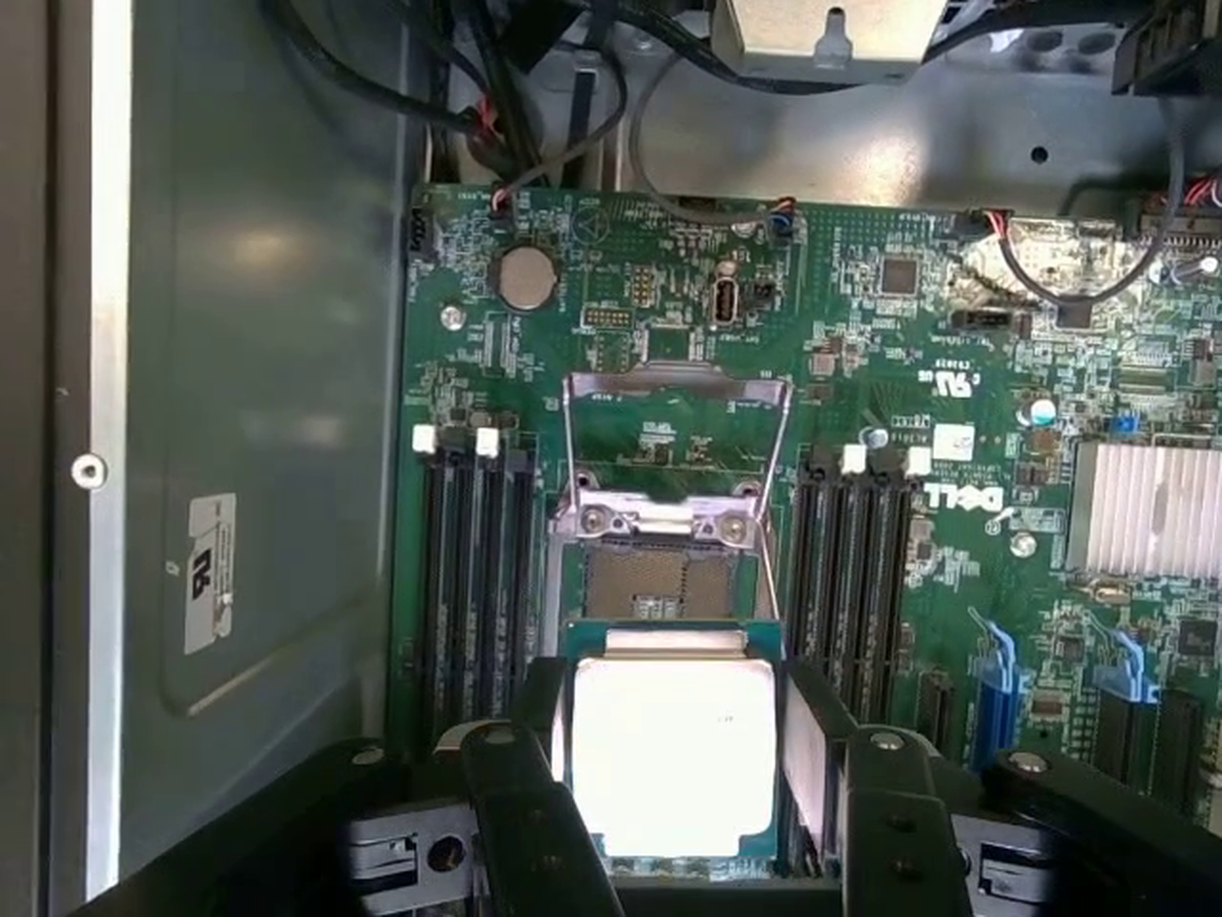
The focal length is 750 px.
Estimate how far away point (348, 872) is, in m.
0.094
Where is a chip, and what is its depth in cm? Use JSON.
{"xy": [902, 272], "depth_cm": 24.3}
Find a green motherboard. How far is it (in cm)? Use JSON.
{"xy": [913, 377], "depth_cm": 24.6}
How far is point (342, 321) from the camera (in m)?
0.206
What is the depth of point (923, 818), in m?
0.084
